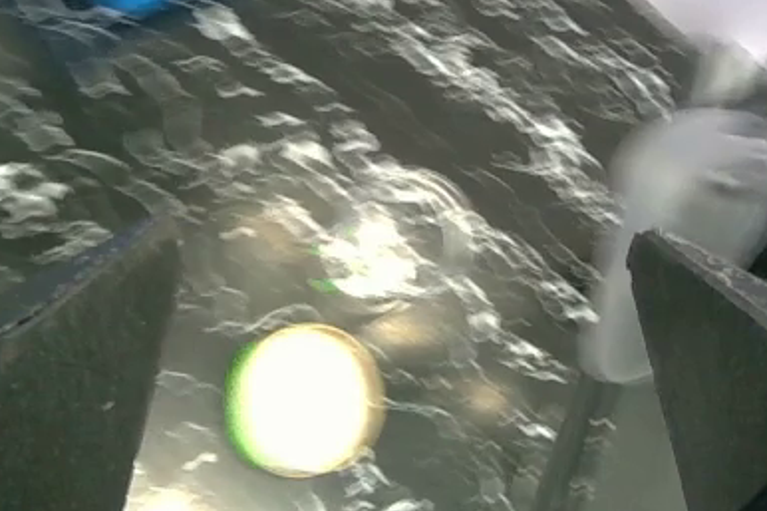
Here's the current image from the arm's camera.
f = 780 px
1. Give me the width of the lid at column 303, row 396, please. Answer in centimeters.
Around 10.2 centimeters
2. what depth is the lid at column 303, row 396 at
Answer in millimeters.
Around 466 millimeters
